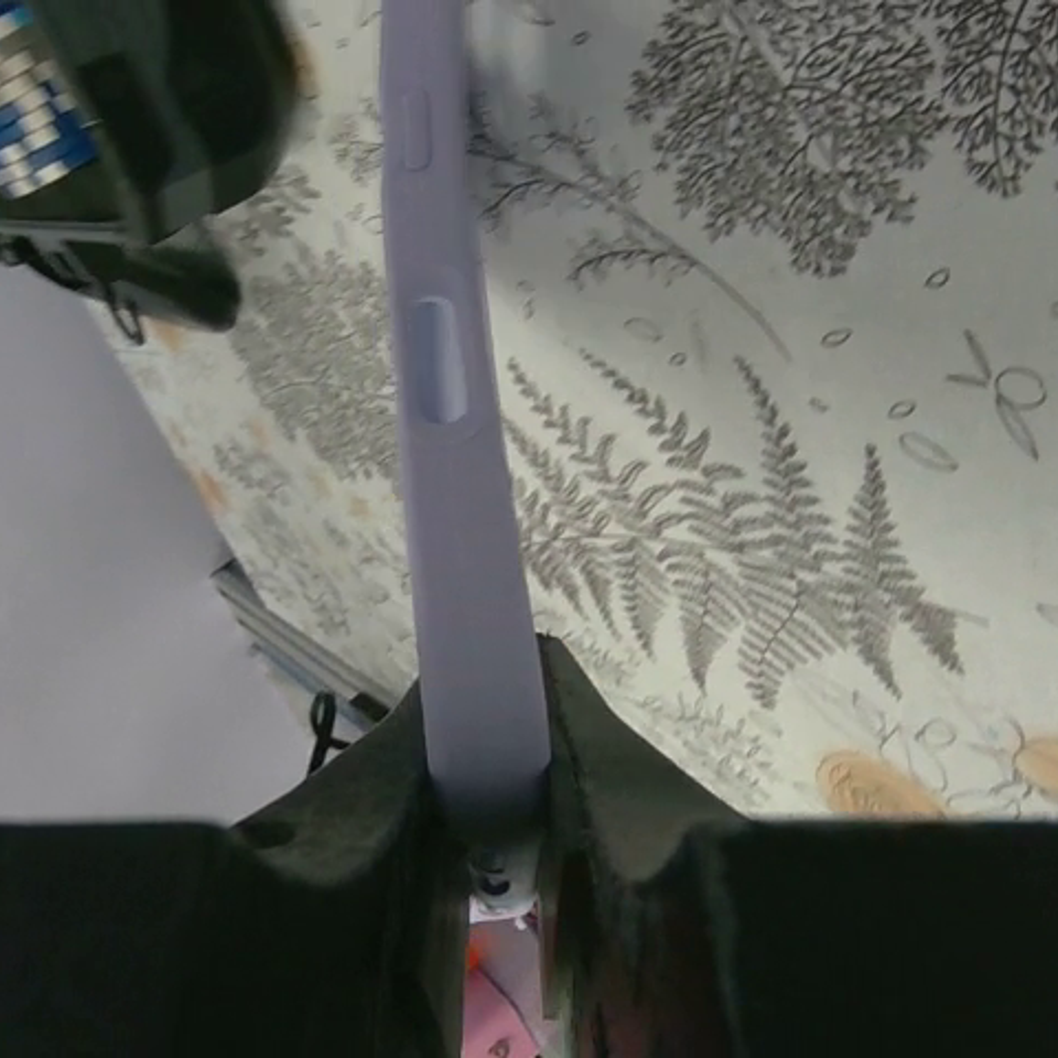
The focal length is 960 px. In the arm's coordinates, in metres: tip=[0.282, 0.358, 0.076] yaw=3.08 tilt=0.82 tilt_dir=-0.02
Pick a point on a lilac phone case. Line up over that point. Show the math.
Lilac phone case: at (455, 417)
Where the gripper would land: (774, 439)
Gap right in the image ~ -0.001 m
Gap up in the image ~ 0.054 m
Image right, in the arm's axes = (cos(yaw), sin(yaw)) = (cos(3.08), sin(3.08)) = (-0.998, 0.062)
Image up, in the arm's axes = (-sin(yaw), cos(yaw)) = (-0.062, -0.998)
Move = gap right * image right + gap up * image up = -0.001 * (-0.998, 0.062) + 0.054 * (-0.062, -0.998) = (-0.002, -0.054) m
Goal = tip + move = (0.282, 0.358) + (-0.002, -0.054) = (0.280, 0.304) m
Distance to move = sqrt((-0.002)**2 + (-0.054)**2) = 0.054 m
Lined up before the move (within 0.02 m)? 0.054 >= 0.02, so no
